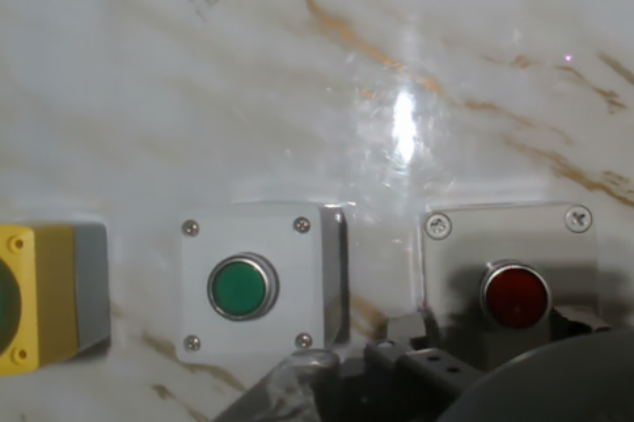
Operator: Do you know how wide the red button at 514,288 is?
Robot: 2.7 cm
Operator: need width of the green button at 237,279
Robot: 2.4 cm
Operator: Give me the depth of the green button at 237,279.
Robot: 26.5 cm
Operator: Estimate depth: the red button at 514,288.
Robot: 24.3 cm
